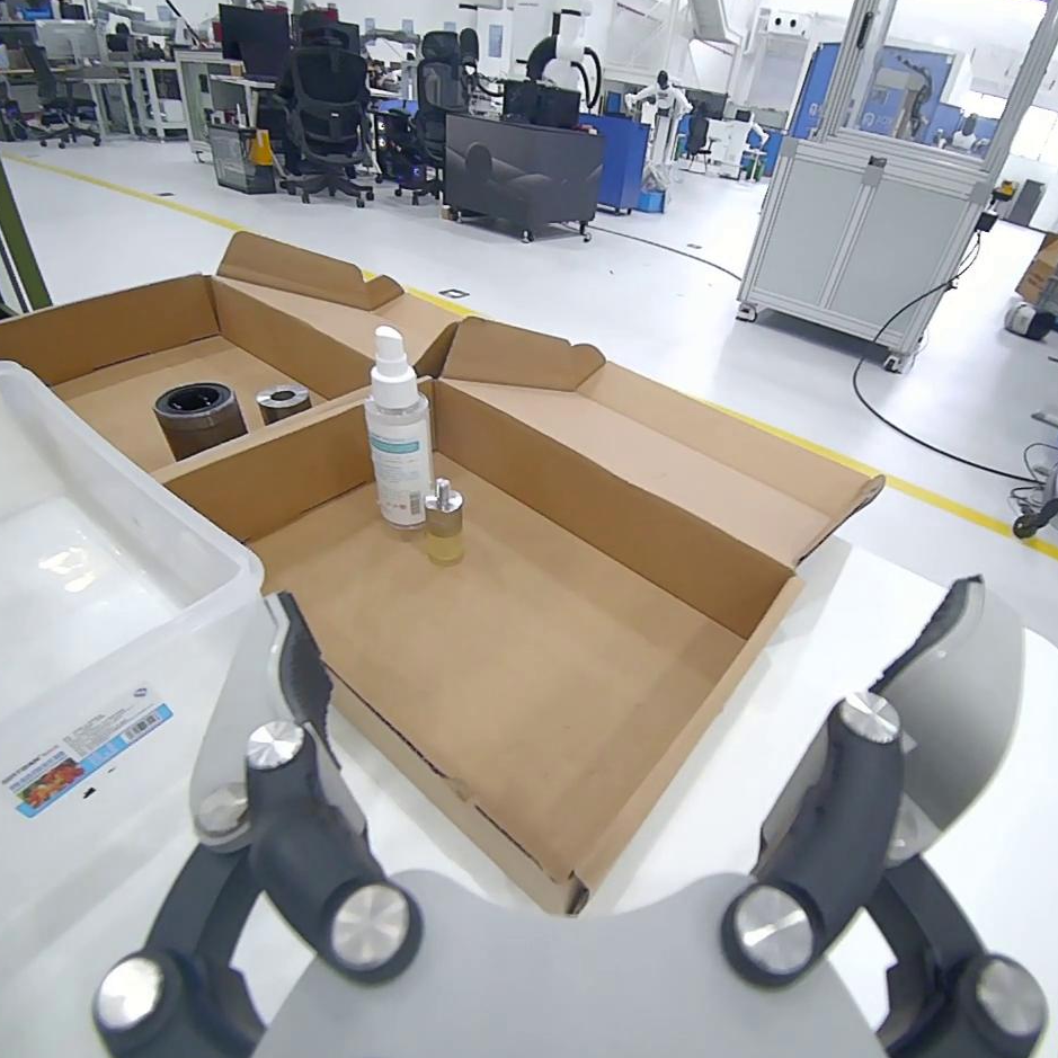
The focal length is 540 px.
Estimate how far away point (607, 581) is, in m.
0.395
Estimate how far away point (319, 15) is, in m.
3.244
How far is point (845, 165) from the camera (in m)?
2.375
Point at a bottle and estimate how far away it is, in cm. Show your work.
Pixel: (397, 412)
Edge pixels: (392, 327), (403, 528)
Apparent size = sqrt((403 - 392)^2 + (528 - 327)^2) = 201 px
Actual size ≈ 13.9 cm
Distance = focal length * actual size / apparent size = 540 * 13.9 / 201 = 37.3 cm
